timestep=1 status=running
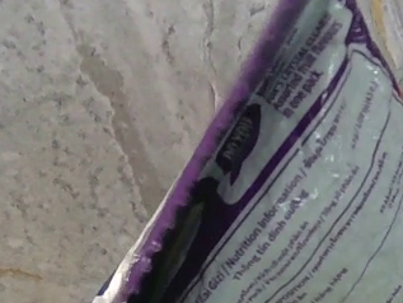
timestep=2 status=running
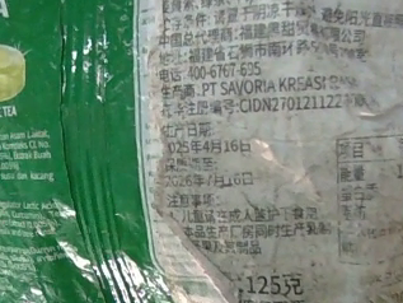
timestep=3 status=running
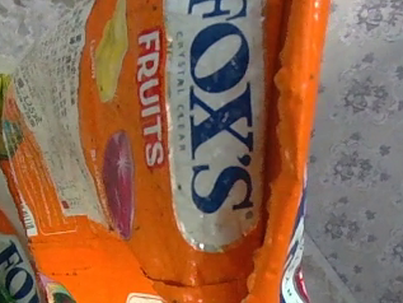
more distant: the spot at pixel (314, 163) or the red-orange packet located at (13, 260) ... the spot at pixel (314, 163)
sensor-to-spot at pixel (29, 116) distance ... 5.6 in
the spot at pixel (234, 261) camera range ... 2.7 in
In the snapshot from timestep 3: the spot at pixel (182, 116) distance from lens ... 2.8 in
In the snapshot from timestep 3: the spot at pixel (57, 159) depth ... 5.2 in
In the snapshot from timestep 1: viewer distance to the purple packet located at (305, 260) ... 3.2 in
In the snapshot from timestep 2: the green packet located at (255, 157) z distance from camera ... 3.1 in
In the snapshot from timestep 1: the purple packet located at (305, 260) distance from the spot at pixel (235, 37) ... 1.8 in
